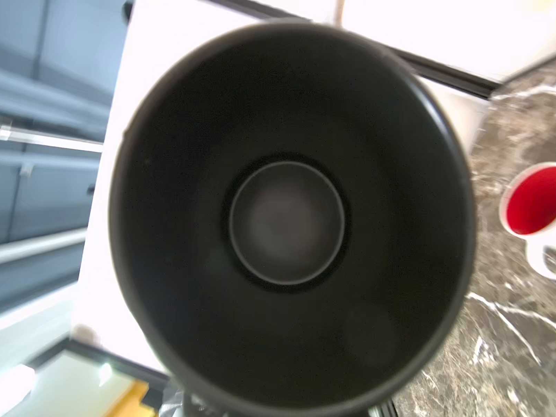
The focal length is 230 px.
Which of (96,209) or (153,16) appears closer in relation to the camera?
(153,16)

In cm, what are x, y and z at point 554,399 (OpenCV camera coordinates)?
(31.1, 20.1, 23.4)

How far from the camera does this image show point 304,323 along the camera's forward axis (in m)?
0.084

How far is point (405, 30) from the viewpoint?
483 millimetres

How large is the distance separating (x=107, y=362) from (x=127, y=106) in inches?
28.61

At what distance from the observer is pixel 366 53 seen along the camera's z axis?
0.180ft

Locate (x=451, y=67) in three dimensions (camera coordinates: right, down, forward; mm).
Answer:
(420, -320, 523)

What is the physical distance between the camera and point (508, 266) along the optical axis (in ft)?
1.088

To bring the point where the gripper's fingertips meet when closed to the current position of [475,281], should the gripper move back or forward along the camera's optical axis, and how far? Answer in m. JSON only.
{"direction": "forward", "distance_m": 0.294}

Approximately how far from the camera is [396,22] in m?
0.474

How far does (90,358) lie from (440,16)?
48.46 inches

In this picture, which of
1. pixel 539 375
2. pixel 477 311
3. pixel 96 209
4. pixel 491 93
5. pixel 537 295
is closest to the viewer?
pixel 539 375

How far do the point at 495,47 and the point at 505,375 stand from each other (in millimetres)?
548

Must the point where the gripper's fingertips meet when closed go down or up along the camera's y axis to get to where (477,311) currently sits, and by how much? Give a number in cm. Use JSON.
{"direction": "down", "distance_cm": 11.4}

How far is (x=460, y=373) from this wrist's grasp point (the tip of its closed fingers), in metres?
0.452

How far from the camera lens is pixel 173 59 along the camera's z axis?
658mm

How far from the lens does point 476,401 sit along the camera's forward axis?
0.323 m

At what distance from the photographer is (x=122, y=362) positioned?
779mm

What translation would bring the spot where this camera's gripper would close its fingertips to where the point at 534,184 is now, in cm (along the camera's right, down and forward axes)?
(31.3, -7.8, 16.8)

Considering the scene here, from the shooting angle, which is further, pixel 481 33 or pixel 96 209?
pixel 96 209

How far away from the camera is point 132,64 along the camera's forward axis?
26.70 inches

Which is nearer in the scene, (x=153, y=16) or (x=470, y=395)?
(x=470, y=395)

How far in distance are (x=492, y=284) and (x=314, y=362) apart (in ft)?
1.473

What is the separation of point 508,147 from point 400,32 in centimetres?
32.2

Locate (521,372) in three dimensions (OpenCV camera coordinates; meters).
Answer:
(0.316, 0.199, 0.274)

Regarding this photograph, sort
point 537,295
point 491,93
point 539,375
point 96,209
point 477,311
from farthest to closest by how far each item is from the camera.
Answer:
point 96,209
point 491,93
point 477,311
point 537,295
point 539,375

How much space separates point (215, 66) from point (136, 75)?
78.9 cm
